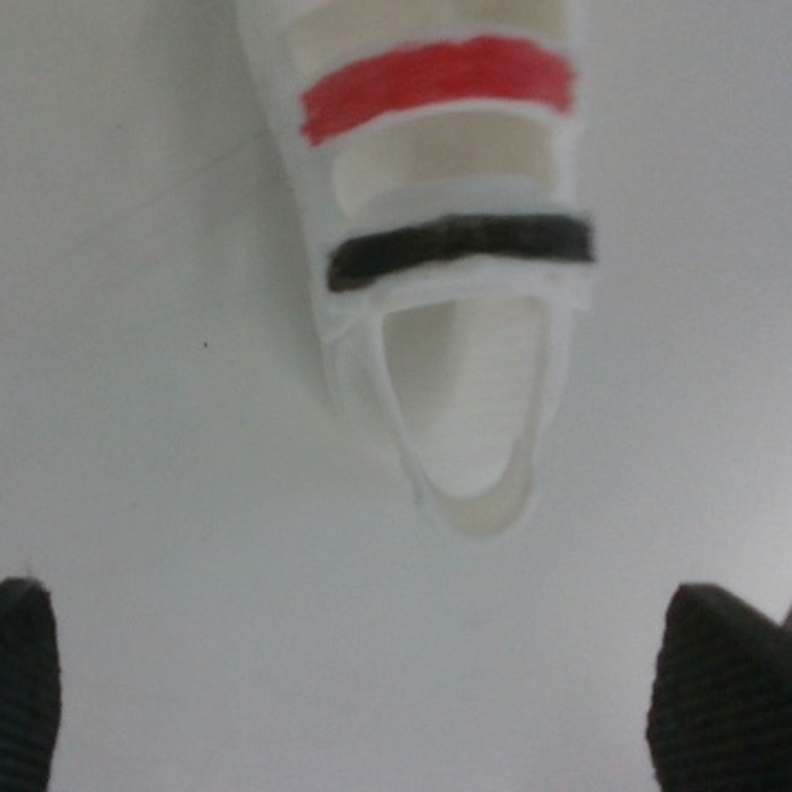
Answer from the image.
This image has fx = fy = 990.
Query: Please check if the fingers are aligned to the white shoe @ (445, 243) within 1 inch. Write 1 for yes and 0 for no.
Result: 0
